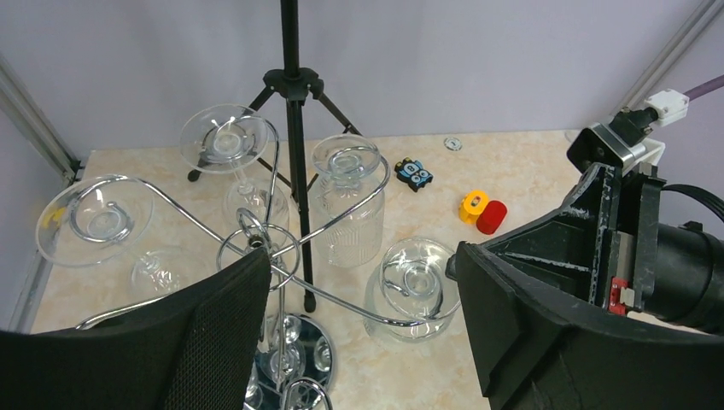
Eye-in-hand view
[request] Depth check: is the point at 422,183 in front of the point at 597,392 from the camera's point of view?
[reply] Nope.
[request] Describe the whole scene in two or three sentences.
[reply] A shiny metal rack with curved arms holds several clear glasses upside down above a pale, stone-patterned surface. Behind it stands a black pole with folding legs, and a few small colourful objects lie on the surface nearby. Two dark gripper fingers reach in from the bottom, and another black robotic device comes in from the right.
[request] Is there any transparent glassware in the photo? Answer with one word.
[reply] Yes
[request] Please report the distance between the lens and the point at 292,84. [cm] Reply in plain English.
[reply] Looking through the camera, the point at 292,84 is about 45.5 centimetres away.
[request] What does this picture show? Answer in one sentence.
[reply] It shows clear glasses hanging upside down on a metal rack, with dark gripper fingers in front and black robotic equipment on the right.
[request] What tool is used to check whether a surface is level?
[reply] A spirit level
